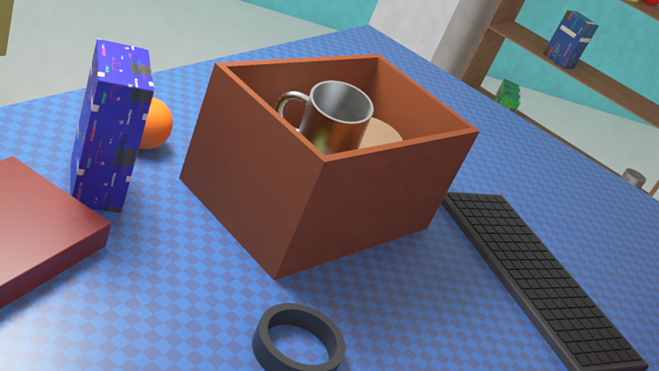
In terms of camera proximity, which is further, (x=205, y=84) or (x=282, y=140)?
(x=205, y=84)

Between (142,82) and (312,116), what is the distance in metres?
0.209

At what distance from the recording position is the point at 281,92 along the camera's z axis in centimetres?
98.6

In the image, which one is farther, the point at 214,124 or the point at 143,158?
the point at 143,158

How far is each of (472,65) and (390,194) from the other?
193.8 cm

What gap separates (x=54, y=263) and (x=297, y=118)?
0.415 m

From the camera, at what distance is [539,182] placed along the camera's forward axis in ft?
4.433

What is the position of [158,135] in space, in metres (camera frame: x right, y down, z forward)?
(-0.218, -0.063, 0.964)

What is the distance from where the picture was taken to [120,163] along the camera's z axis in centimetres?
83.1

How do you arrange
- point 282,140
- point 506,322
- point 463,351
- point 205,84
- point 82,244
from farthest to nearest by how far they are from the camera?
1. point 205,84
2. point 506,322
3. point 463,351
4. point 282,140
5. point 82,244

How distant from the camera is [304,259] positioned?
0.891m

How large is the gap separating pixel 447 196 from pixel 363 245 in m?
0.234

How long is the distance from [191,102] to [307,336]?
46.9 centimetres

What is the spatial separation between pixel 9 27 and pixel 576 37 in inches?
68.48

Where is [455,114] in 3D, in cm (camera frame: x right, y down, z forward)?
(16.9, -9.5, 101.6)

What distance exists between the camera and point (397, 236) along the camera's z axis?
1033 millimetres

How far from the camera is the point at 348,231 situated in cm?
92.3

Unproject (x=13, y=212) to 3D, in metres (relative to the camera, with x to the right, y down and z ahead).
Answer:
(-0.318, 0.027, 0.761)

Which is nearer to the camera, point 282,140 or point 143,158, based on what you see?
point 282,140

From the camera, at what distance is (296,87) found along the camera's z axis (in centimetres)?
100.2

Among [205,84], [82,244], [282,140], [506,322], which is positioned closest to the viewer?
[82,244]

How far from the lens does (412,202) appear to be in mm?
996

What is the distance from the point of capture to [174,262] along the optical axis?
2.748 ft
